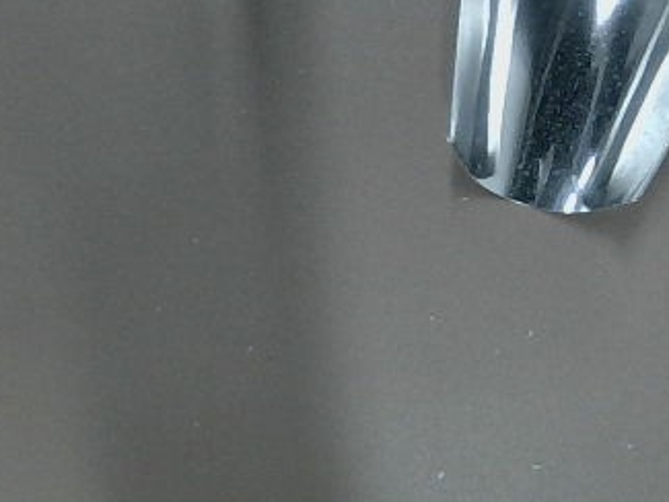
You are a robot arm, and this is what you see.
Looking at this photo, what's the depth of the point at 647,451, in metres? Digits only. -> 0.336
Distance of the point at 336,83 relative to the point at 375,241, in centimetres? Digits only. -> 5.9
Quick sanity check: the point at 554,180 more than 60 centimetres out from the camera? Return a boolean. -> false
